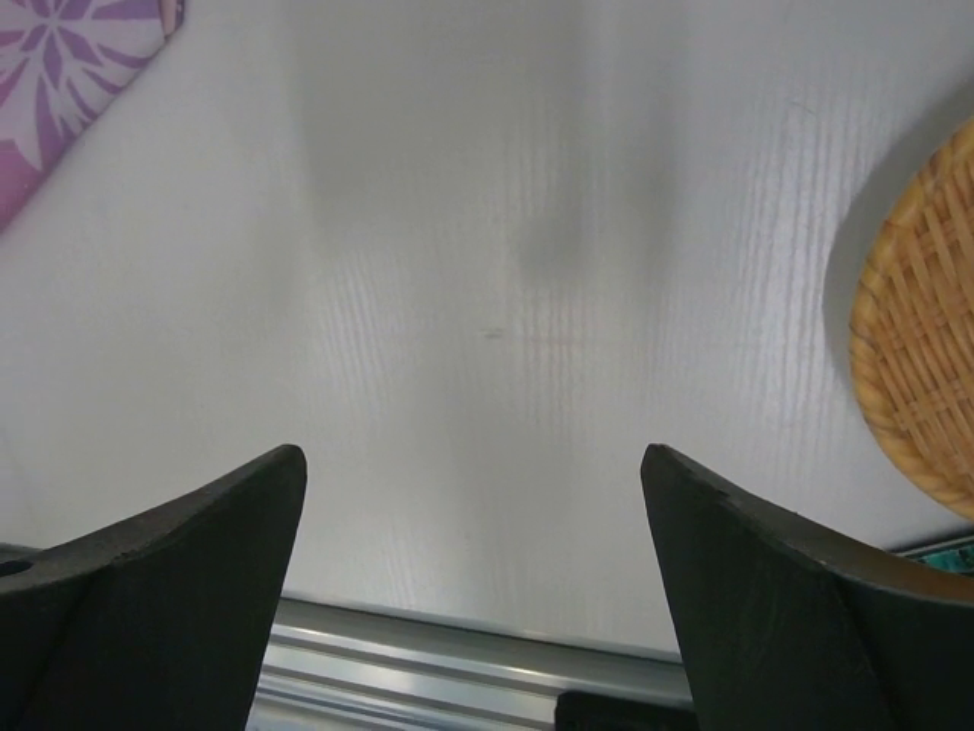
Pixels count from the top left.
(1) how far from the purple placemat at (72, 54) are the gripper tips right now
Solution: The fingertips are 27.3 centimeters from the purple placemat at (72, 54).
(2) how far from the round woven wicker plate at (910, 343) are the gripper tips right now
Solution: The fingertips are 16.6 centimeters from the round woven wicker plate at (910, 343).
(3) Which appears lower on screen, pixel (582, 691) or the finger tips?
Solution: Pixel (582, 691) is lower in the picture.
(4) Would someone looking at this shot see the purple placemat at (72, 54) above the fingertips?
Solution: Yes.
